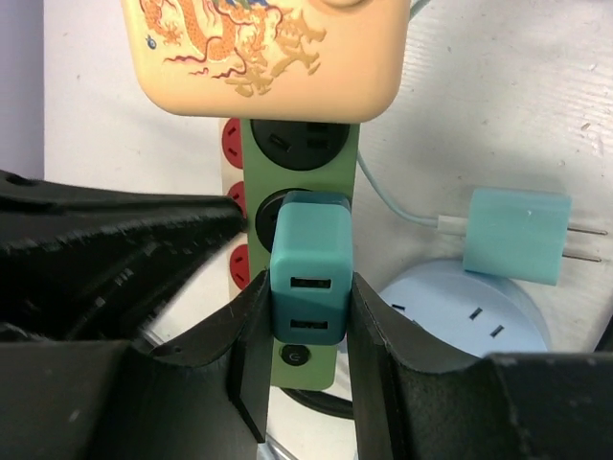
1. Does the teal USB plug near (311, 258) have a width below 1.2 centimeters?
no
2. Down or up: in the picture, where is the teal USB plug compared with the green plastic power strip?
down
